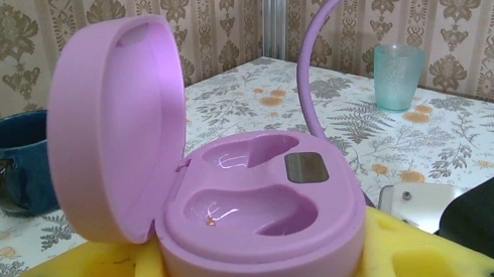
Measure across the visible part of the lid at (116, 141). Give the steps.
True size ≈ 3.7 cm
Edges: (116, 19), (116, 241)
Size in pixels = 241 - 19 = 222 px
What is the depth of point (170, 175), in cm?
9.1
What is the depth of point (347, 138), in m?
0.562
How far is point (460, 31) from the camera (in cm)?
72.0
